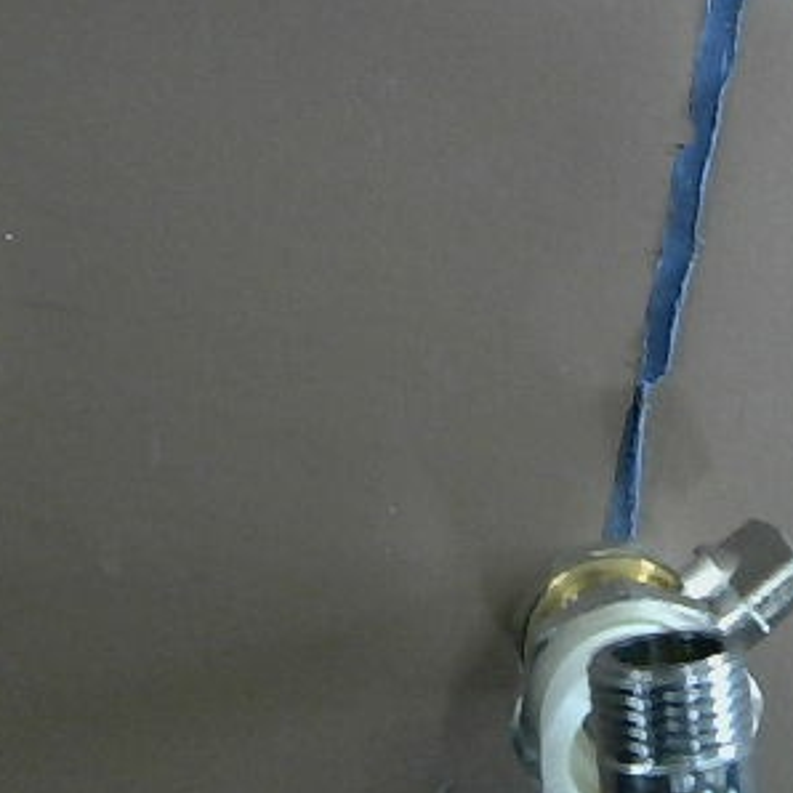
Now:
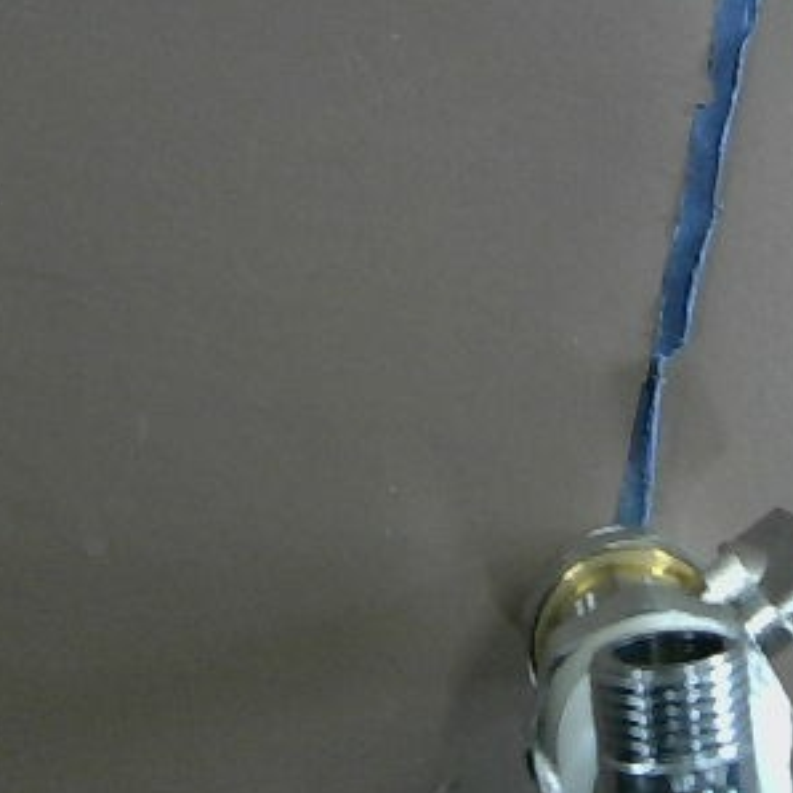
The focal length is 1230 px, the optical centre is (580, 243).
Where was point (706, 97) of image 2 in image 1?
[687, 137]
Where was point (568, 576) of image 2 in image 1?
[555, 583]
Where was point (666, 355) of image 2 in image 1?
[650, 381]
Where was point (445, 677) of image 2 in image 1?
[442, 687]
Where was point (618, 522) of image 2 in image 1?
[606, 539]
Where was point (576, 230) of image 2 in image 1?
[564, 263]
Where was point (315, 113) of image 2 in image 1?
[319, 154]
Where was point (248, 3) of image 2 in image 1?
[256, 52]
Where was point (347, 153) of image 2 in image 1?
[349, 191]
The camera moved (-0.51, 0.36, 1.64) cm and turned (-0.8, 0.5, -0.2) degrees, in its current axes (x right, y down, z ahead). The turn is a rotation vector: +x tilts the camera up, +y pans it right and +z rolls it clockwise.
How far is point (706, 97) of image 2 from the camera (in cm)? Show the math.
In image 1: (687, 137)
Lens distortion: small
Corrected for the turn = (687, 137) rotated by (0.8, -0.5, 0.2) degrees = (677, 120)
Shift in x = 677 - 706 = -29 px
Pixels from centre = 677 - 580 = 97 px
Depth = (focal length · move right - pixels from centre · move ahead) / shift = (1230 · (-0.51) - 97 · 1.64) / (-29) = (-627.3 - 159.08) / (-29) = -786.38 / (-29) = 27.1 cm
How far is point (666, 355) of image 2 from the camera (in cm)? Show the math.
In image 1: (650, 381)
Lens distortion: small
Corrected for the turn = (650, 381) rotated by (0.8, -0.5, 0.2) degrees = (639, 364)
Shift in x = 639 - 666 = -27 px
Pixels from centre = 639 - 580 = 59 px
Depth = (focal length · move right - pixels from centre · move ahead) / shift = (1230 · (-0.51) - 59 · 1.64) / (-27) = (-627.3 - 96.76) / (-27) = -724.06 / (-27) = 26.8 cm
